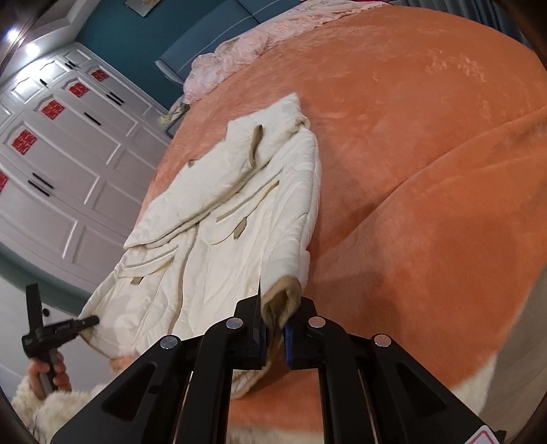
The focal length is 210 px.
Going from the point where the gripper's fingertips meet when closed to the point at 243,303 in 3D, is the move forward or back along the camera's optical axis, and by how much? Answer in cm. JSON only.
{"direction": "back", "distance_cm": 3.5}

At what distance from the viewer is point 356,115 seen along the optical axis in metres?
0.278

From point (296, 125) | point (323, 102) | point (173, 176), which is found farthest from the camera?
point (173, 176)

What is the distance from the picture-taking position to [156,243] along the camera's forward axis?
397 millimetres

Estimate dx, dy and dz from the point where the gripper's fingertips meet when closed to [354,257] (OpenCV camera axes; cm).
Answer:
(7.5, -0.9, 6.3)

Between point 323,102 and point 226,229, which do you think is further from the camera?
point 323,102

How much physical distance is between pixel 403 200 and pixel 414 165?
5.0cm

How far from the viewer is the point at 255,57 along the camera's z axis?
41.49 inches

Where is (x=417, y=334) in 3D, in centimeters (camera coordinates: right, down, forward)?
(11.4, 8.4, 12.6)

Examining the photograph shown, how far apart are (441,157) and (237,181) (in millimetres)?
284

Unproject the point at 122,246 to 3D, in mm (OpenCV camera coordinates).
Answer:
(-1043, 117, 1187)

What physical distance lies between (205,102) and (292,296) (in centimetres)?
141.0

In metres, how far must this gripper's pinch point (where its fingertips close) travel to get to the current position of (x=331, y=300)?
0.083

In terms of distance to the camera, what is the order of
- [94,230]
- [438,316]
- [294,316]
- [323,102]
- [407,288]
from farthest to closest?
1. [94,230]
2. [323,102]
3. [407,288]
4. [438,316]
5. [294,316]

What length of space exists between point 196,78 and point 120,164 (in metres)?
0.904

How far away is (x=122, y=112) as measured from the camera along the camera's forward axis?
4.555 ft

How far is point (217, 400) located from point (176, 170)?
77.8 cm

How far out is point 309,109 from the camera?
0.363 metres

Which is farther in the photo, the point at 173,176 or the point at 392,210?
the point at 173,176

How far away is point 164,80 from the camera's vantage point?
1.575 metres

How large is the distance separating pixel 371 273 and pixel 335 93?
0.350 metres

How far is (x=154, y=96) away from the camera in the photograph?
1734 millimetres

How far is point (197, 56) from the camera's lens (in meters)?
1.319

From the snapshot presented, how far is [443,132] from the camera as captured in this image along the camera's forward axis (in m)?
0.178

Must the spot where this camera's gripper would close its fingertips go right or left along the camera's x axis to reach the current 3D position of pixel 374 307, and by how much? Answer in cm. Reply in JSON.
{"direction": "right", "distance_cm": 8.5}

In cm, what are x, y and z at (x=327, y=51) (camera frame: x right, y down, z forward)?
(17.3, -58.7, 50.3)

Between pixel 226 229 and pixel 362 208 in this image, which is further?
pixel 226 229
